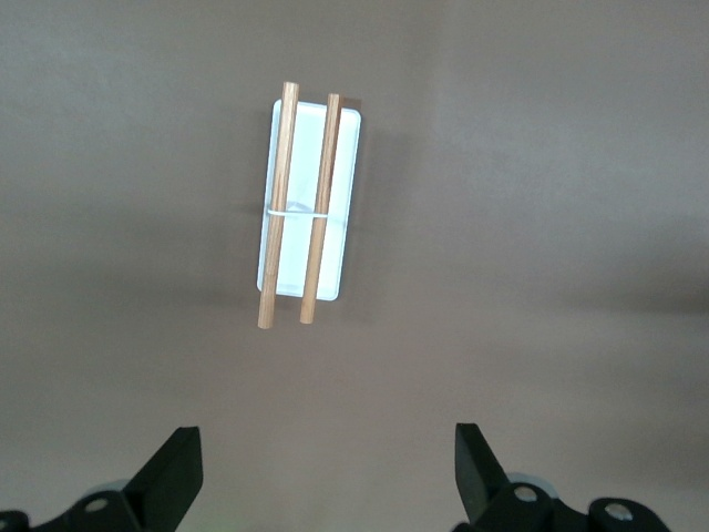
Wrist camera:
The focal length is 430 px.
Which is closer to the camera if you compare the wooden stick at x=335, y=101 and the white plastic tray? The wooden stick
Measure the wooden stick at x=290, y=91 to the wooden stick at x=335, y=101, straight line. 2.0 inches
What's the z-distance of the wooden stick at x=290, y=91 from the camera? 15.2 inches
